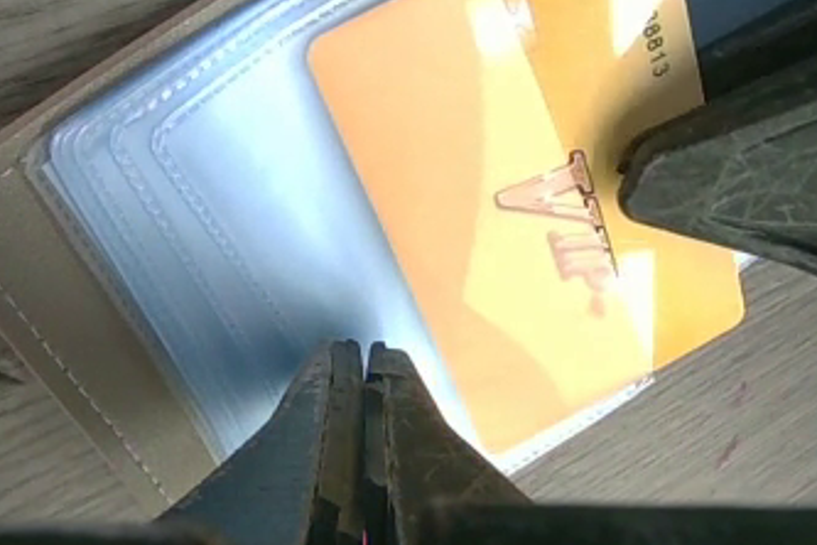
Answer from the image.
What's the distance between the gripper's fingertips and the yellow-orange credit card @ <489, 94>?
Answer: 0.046 metres.
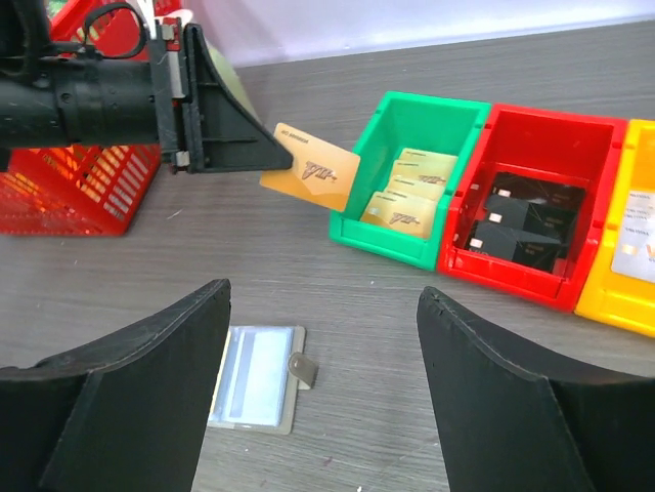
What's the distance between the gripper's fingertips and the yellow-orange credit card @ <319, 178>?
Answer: 0.203 metres.
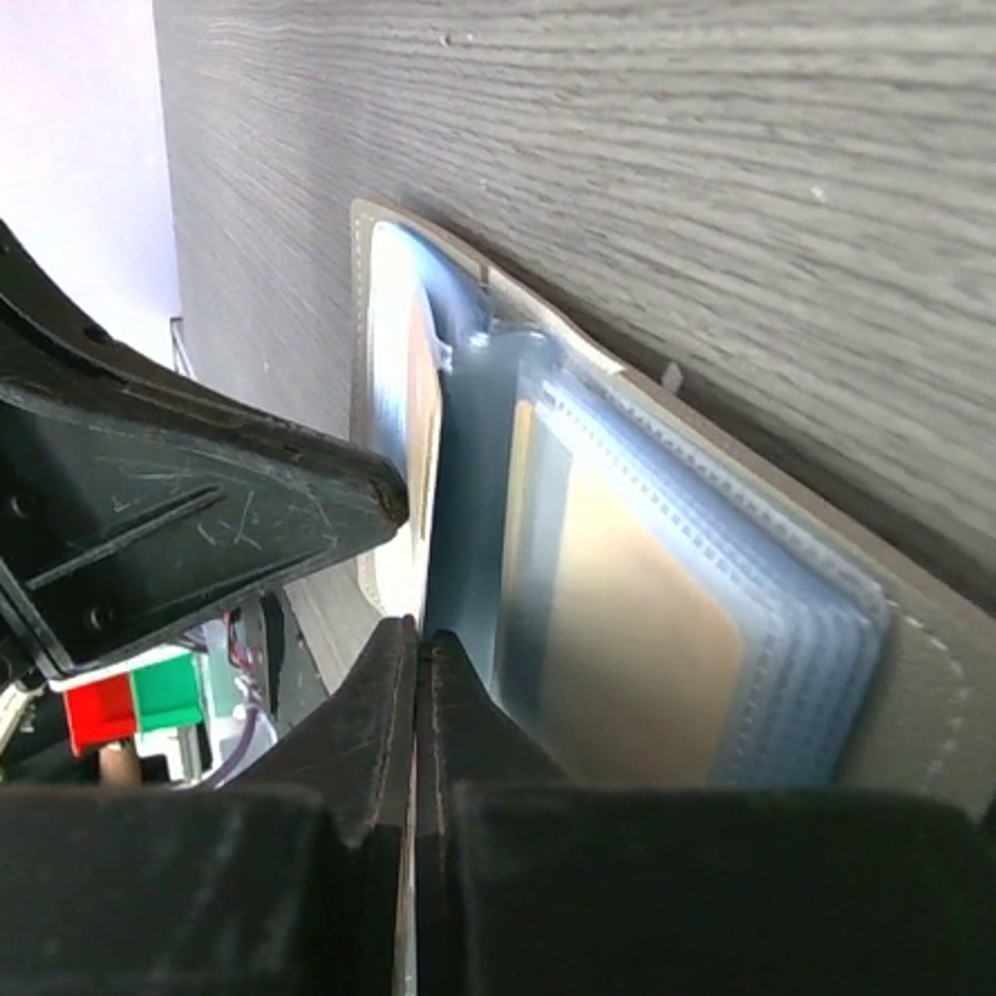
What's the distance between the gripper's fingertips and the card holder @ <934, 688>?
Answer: 0.089 metres.
